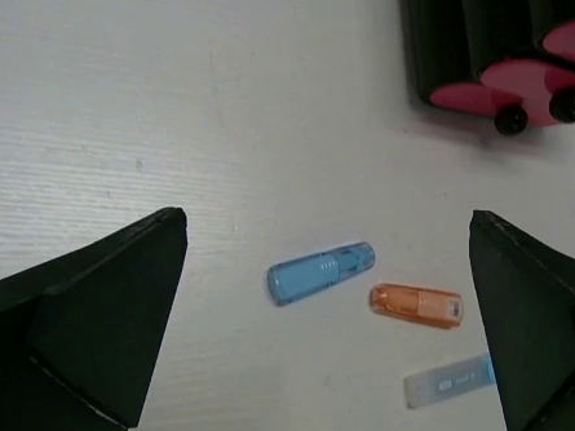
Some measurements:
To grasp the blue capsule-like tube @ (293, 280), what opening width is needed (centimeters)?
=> 2.3 centimeters
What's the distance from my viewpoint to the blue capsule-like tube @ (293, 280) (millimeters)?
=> 340 millimeters
